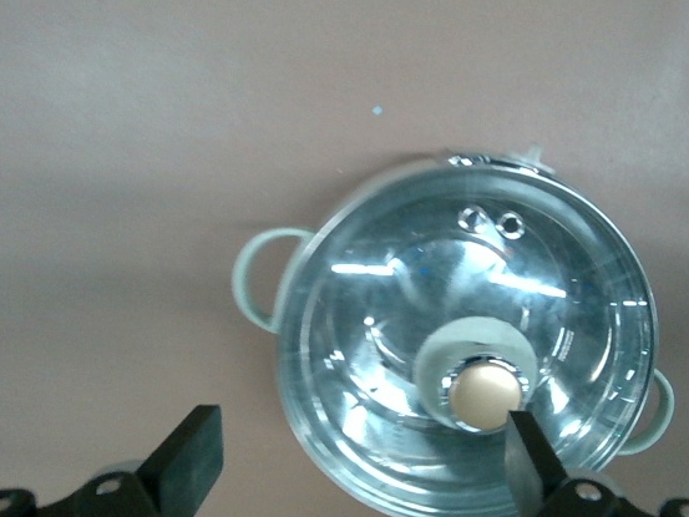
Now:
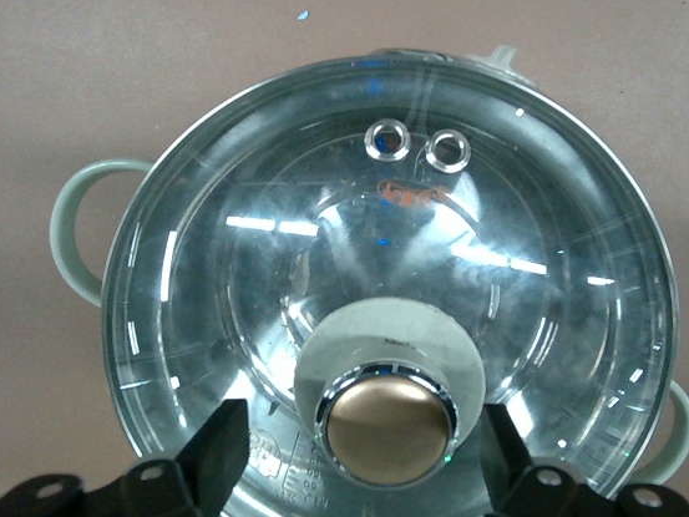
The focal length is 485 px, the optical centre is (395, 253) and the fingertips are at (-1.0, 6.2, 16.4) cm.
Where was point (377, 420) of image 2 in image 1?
[482, 390]
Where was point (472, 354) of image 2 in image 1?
[529, 350]
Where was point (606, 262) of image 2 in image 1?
[607, 287]
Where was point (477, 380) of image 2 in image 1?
[532, 367]
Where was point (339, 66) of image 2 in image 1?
[438, 171]
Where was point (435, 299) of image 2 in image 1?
[496, 318]
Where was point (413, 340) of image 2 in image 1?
[492, 343]
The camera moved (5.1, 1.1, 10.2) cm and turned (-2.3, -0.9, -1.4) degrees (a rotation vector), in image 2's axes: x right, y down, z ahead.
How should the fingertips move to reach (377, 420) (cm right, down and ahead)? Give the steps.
Match in image 1: (482, 390)
Lens distortion: small
With the camera's turn undone = (482, 390) rotated by (2.3, 0.9, 1.4) degrees = (486, 372)
Parallax in x = 486 - 377 = 109 px
Pixels from centre = 486 - 395 = 91 px
Depth = (focal length * move right - pixels from centre * move ahead) / parallax = (485 * 5.1 - 91 * 10.2) / 109 = (2473.5 - 928.2) / 109 = 1545.3 / 109 = 14.2 cm
Right of the camera = (x - centre x) * depth / focal length = (377 - 395) * 14.2 / 485 = -0.5 cm
Down from the camera = (y - centre y) * depth / focal length = (420 - 253) * 14.2 / 485 = 4.9 cm
From the fingertips = (right, down, depth) - fingertips = (-0.5, 4.9, 14.2) - (-1.0, 6.2, 16.4) = (0.5, -1.3, -2.2) cm
Would the fingertips close on that exact spot? maybe
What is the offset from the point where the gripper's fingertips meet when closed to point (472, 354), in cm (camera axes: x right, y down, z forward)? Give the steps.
Match in image 1: (529, 350)
Lens distortion: small
With the camera's turn undone = (529, 350) rotated by (2.3, 0.9, 1.4) degrees = (534, 334)
Parallax in x = 534 - 472 = 62 px
Pixels from centre = 534 - 395 = 139 px
Depth = (focal length * move right - pixels from centre * move ahead) / parallax = (485 * 5.1 - 139 * 10.2) / 62 = (2473.5 - 1417.8) / 62 = 1055.7 / 62 = 17.0 cm
Right of the camera = (x - centre x) * depth / focal length = (472 - 395) * 17.0 / 485 = 2.7 cm
Down from the camera = (y - centre y) * depth / focal length = (354 - 253) * 17.0 / 485 = 3.5 cm
From the fingertips = (right, down, depth) - fingertips = (2.7, 3.5, 17.0) - (-1.0, 6.2, 16.4) = (3.7, -2.7, 0.6) cm
Would the fingertips close on that exact spot? no
